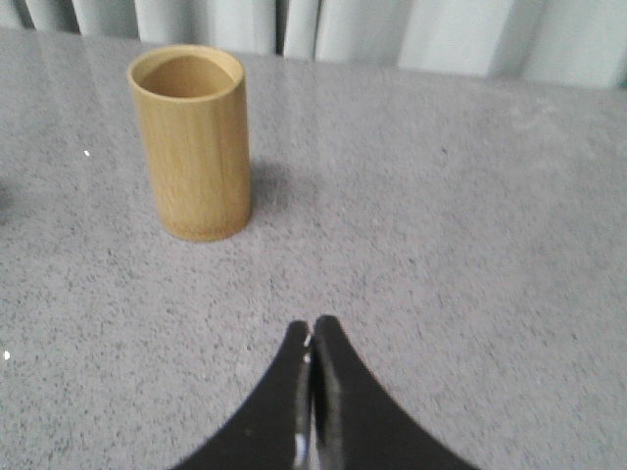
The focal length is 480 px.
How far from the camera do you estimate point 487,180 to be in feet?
1.592

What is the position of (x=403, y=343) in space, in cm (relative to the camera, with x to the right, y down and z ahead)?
(6.5, 8.3, 33.7)

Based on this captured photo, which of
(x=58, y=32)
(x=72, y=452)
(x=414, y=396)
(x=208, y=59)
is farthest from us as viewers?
(x=58, y=32)

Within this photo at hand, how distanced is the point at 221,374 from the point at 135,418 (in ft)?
0.180

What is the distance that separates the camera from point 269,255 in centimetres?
38.9

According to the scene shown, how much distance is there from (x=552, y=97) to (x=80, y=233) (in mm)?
572

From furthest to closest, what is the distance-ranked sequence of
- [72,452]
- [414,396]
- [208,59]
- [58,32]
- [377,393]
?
[58,32], [208,59], [414,396], [72,452], [377,393]

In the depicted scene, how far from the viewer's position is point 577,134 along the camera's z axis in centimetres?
56.1

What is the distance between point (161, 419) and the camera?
286 millimetres

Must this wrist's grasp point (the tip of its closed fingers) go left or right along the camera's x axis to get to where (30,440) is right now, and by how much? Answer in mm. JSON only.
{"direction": "left", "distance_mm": 160}

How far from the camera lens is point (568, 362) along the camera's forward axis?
33.4 centimetres

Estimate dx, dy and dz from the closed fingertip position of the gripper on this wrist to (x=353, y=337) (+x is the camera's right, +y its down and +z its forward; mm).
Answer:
(27, 48, 221)

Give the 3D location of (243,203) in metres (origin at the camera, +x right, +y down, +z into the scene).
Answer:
(-0.055, -0.017, 0.399)

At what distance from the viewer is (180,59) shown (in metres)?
0.362

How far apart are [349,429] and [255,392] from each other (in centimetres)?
1.9

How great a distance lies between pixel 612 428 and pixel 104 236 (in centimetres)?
38.4

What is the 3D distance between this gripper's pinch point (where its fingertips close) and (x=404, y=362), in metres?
0.226

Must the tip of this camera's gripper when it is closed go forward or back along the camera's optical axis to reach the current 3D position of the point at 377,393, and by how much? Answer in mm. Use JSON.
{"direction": "back", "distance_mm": 36}

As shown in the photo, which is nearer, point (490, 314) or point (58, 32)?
point (490, 314)

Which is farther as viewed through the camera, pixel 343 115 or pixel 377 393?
pixel 343 115

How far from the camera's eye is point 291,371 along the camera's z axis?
88mm

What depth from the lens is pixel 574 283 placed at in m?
0.389

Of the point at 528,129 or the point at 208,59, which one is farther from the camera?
the point at 528,129

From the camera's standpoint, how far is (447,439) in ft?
0.948

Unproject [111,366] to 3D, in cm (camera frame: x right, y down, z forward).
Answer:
(-12.7, 9.1, 30.9)

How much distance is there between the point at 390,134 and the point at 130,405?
37.8 centimetres

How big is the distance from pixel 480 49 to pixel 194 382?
561 mm
